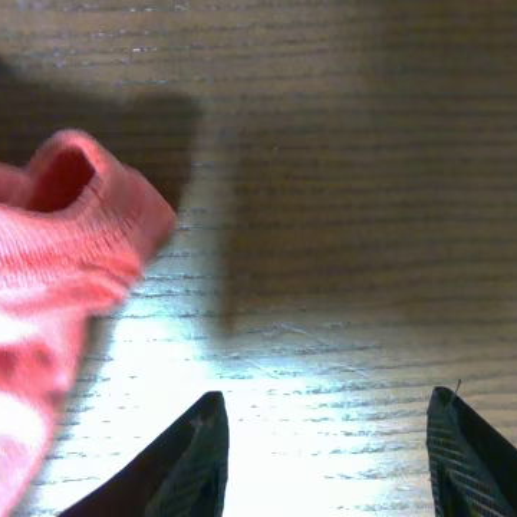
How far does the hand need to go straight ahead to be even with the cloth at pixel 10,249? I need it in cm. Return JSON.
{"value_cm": 1.3}
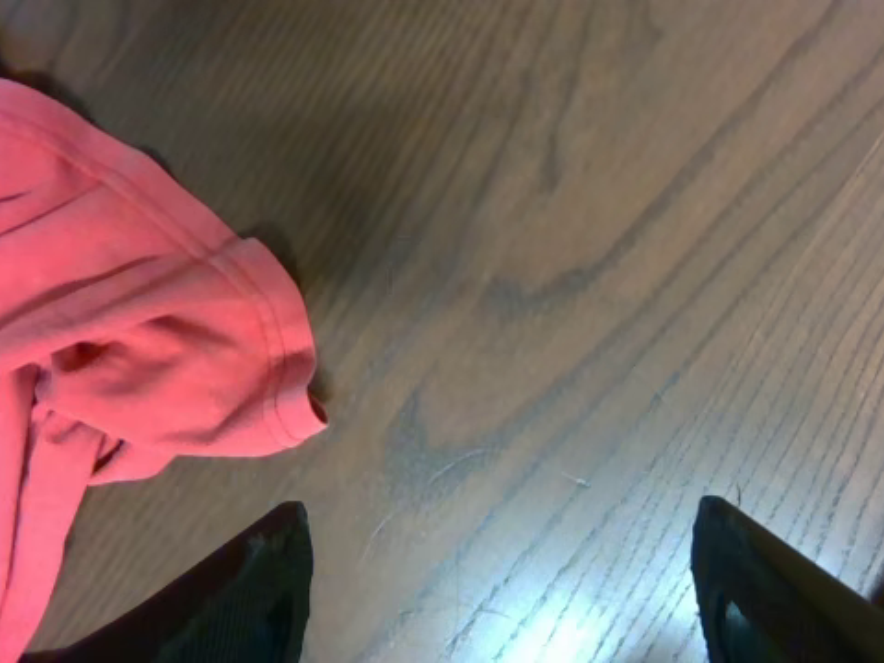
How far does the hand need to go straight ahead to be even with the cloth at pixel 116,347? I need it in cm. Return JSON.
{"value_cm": 12.7}
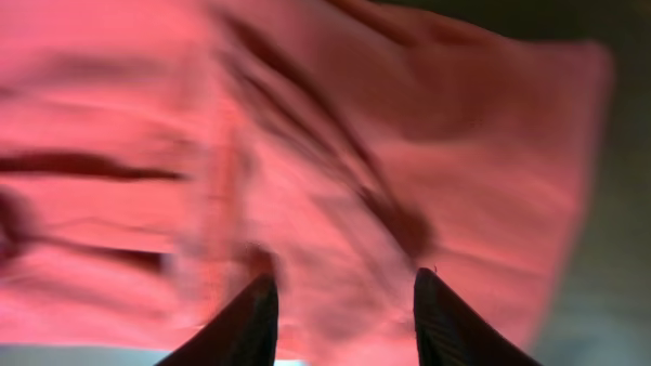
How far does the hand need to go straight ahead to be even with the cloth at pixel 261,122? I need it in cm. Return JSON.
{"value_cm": 7.5}
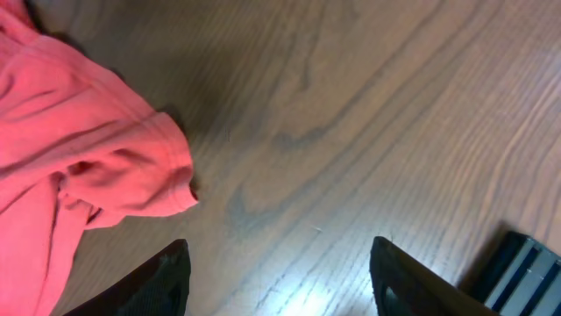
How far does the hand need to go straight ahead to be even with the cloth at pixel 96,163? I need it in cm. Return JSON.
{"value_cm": 12.8}
